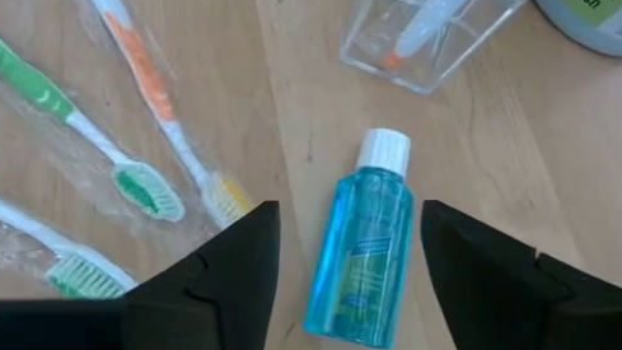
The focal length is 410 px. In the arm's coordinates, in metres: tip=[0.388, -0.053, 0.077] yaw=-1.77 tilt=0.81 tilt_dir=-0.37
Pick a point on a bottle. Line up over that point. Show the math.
Bottle: pixel (352, 311)
Spot straight below the gripper: (304, 261)
Gap right in the image ~ 0.016 m
Gap up in the image ~ -0.021 m
Image right, in the arm's axes = (cos(yaw), sin(yaw)) = (cos(-1.77), sin(-1.77)) = (-0.198, -0.980)
Image up, in the arm's axes = (-sin(yaw), cos(yaw)) = (0.980, -0.198)
Move = gap right * image right + gap up * image up = 0.016 * (-0.198, -0.980) + (-0.021) * (0.980, -0.198) = (-0.024, -0.012) m
Goal = tip + move = (0.388, -0.053) + (-0.024, -0.012) = (0.364, -0.065) m
Length of the move = sqrt((-0.024)**2 + (-0.012)**2) = 0.027 m
Lined up before moving (within 0.02 m)? 0.027 >= 0.02, so no
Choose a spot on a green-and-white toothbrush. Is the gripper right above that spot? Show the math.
Green-and-white toothbrush: pixel (84, 276)
Spot straight below the gripper: (304, 261)
Gap right in the image ~ -0.083 m
Gap up in the image ~ -0.011 m
Image right, in the arm's axes = (cos(yaw), sin(yaw)) = (cos(-1.77), sin(-1.77)) = (-0.198, -0.980)
Image up, in the arm's axes = (-sin(yaw), cos(yaw)) = (0.980, -0.198)
Move = gap right * image right + gap up * image up = -0.083 * (-0.198, -0.980) + (-0.011) * (0.980, -0.198) = (0.006, 0.084) m
Goal = tip + move = (0.388, -0.053) + (0.006, 0.084) = (0.394, 0.031) m
Length of the move = sqrt(0.006**2 + 0.084**2) = 0.084 m
Lined up (within 0.02 m)? 0.084 >= 0.02, so no
